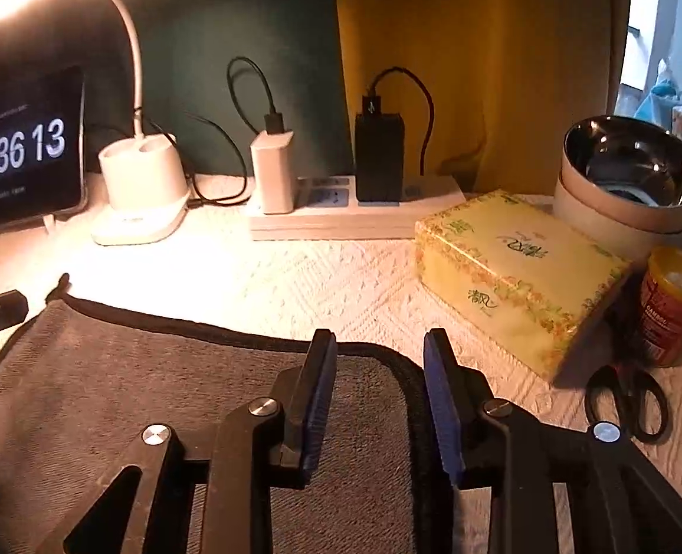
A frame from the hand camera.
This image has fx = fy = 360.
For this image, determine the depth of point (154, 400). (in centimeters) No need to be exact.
17 cm

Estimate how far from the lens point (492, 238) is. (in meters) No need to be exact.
0.20 m

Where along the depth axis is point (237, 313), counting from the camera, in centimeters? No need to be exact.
24 cm

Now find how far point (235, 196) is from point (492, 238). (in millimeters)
248 mm

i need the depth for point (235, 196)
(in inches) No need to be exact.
14 in

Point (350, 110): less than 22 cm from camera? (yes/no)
No

